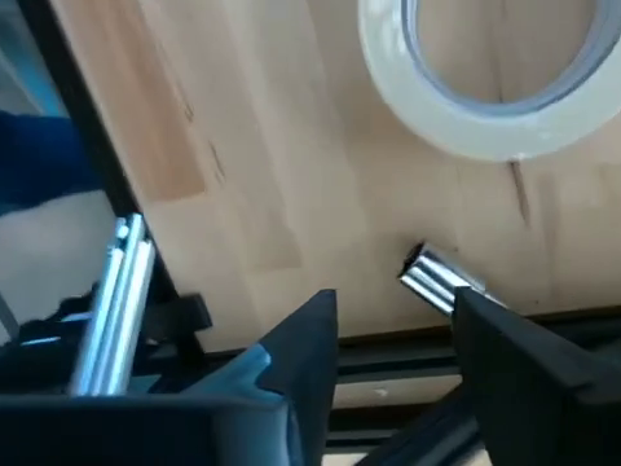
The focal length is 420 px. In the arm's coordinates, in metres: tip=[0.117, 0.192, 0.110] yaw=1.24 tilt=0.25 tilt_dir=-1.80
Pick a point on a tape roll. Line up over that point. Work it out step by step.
Tape roll: pixel (520, 78)
Going straight down, the gripper lands at: (438, 185)
Gap right in the picture ~ 0.034 m
Gap up in the picture ~ 0.053 m
Picture right, in the arm's axes = (cos(yaw), sin(yaw)) = (cos(1.24), sin(1.24)) = (0.325, 0.946)
Picture up, in the arm's axes = (-sin(yaw), cos(yaw)) = (-0.946, 0.325)
Move = gap right * picture right + gap up * picture up = 0.034 * (0.325, 0.946) + 0.053 * (-0.946, 0.325) = (-0.039, 0.049) m
Goal = tip + move = (0.117, 0.192) + (-0.039, 0.049) = (0.078, 0.241) m
Length of the move = sqrt((-0.039)**2 + 0.049**2) = 0.063 m
Lined up already (within 0.02 m)? 0.063 >= 0.02, so no
